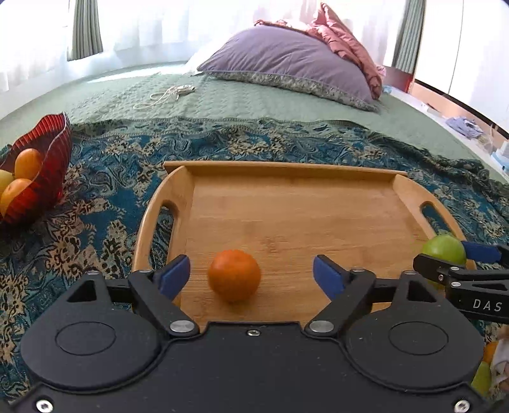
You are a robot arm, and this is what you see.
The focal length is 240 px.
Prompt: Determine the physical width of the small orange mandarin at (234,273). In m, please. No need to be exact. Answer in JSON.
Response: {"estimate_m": 0.04}

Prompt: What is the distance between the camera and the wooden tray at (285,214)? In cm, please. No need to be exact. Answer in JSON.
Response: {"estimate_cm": 26}

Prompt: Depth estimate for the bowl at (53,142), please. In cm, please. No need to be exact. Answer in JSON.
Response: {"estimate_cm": 20}

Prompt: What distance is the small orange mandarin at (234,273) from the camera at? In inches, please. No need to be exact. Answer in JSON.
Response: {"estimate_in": 6}

